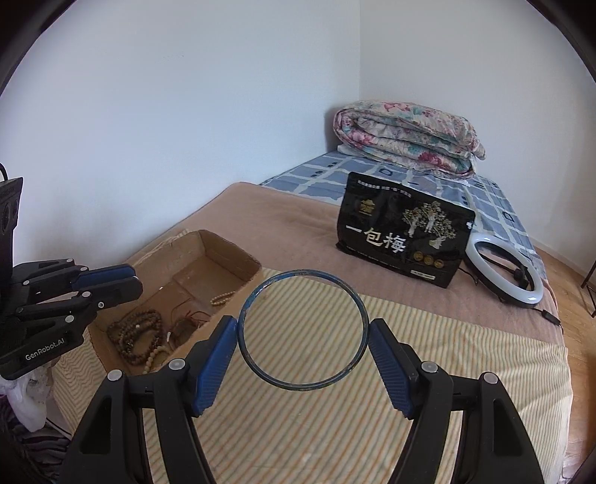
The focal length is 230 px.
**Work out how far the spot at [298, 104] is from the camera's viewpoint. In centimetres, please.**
82.2

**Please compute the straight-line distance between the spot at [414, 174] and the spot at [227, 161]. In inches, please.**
31.0

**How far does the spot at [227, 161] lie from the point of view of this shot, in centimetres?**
64.1

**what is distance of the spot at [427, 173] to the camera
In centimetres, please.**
94.0

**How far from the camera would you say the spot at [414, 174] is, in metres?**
0.919

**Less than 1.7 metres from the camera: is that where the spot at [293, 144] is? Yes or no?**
Yes.

